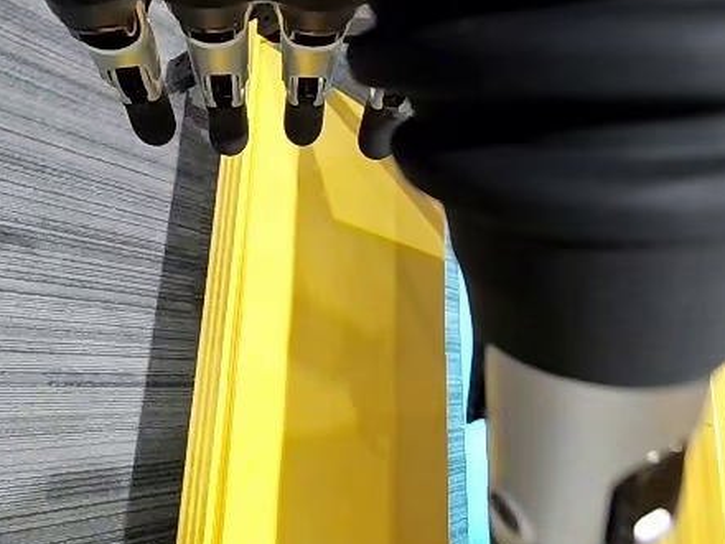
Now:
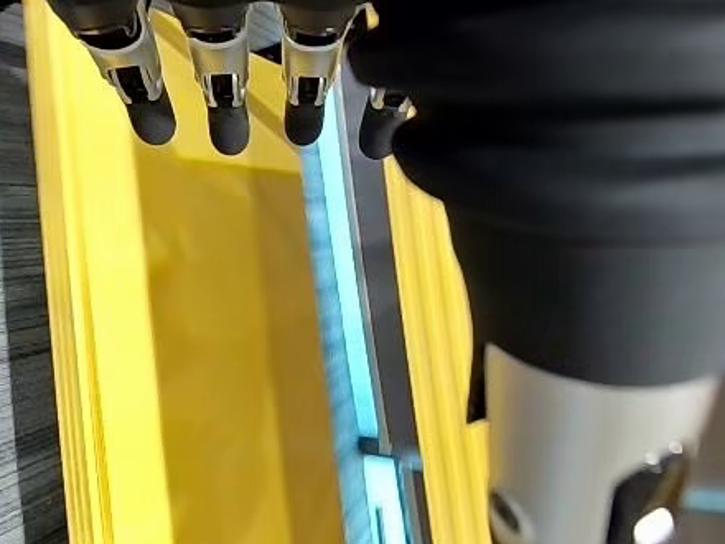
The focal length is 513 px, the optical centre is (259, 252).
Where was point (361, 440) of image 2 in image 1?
out of view
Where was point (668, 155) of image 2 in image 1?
on the gripper
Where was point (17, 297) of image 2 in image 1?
[164, 327]
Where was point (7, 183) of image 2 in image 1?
[177, 224]
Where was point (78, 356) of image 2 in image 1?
[223, 384]
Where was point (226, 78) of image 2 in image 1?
on the gripper
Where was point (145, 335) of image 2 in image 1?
[285, 381]
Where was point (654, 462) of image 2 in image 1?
on the gripper
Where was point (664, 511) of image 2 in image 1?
on the gripper
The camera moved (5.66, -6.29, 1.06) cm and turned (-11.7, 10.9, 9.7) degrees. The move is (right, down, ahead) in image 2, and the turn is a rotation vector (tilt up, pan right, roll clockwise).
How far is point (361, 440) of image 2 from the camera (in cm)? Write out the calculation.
In image 1: out of view, so can't triangulate
Estimated depth ≈ 111.2 cm
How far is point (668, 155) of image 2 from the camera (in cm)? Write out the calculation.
In image 1: it moves with the camera, so can't triangulate
Estimated depth ≈ 4.8 cm
